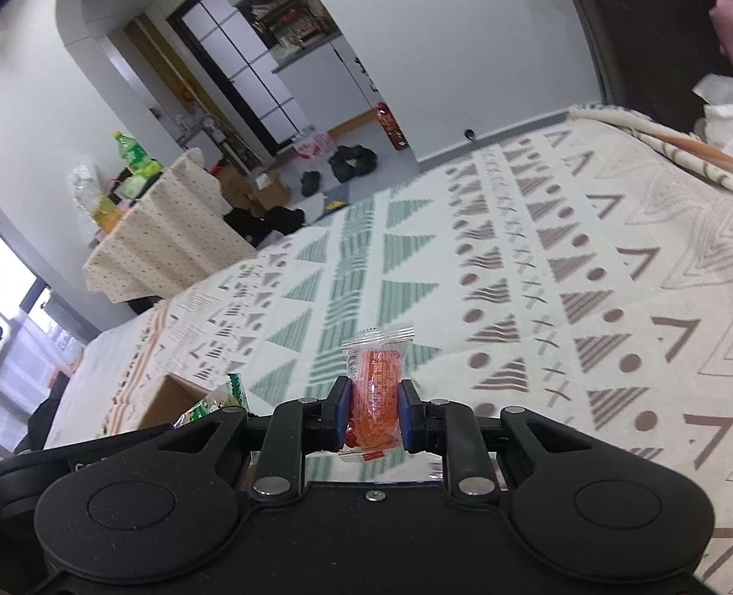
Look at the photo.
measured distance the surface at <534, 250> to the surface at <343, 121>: 257 cm
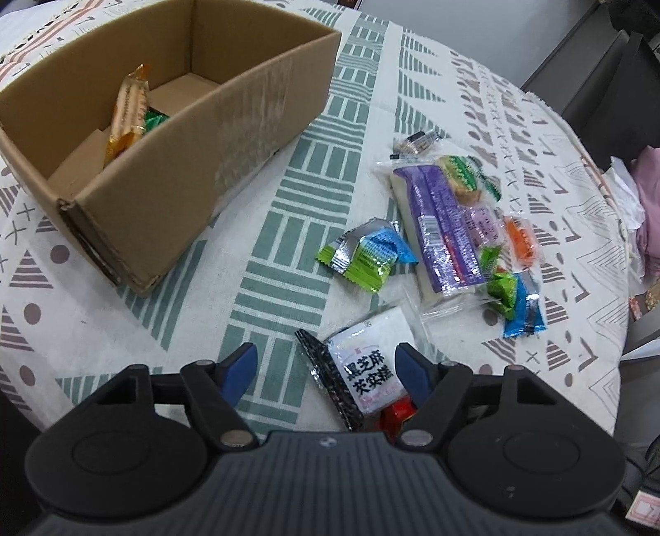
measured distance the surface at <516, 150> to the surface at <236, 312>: 41 cm
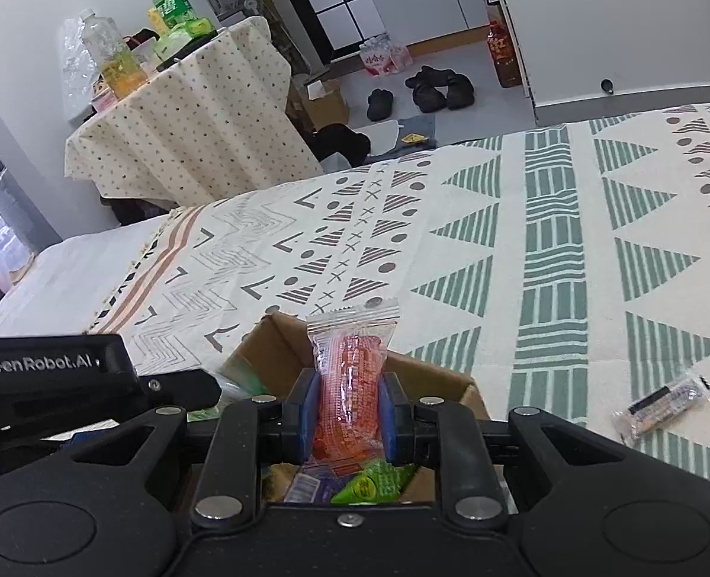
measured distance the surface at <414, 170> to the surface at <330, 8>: 294 cm
